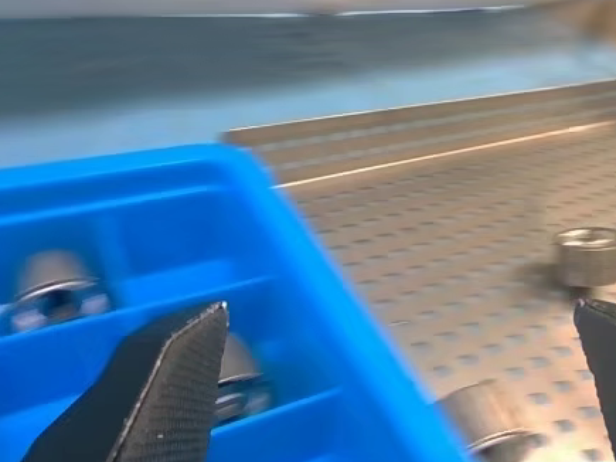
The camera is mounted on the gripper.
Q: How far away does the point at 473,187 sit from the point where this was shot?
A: roughly 0.348 m
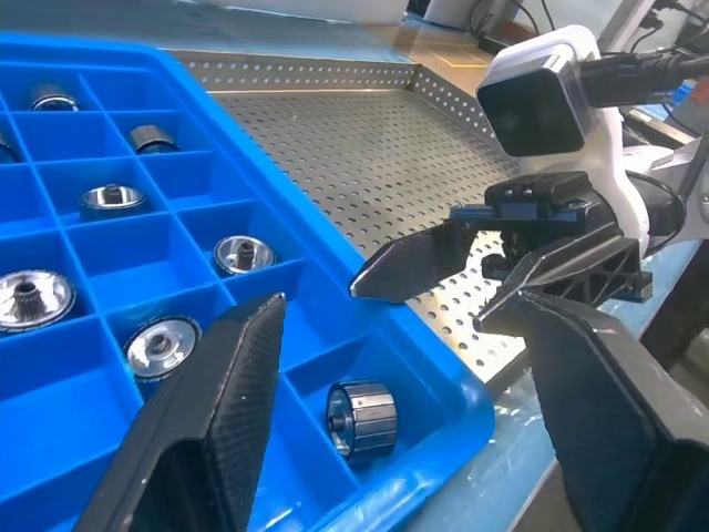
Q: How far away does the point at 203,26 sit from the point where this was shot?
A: roughly 0.554 m
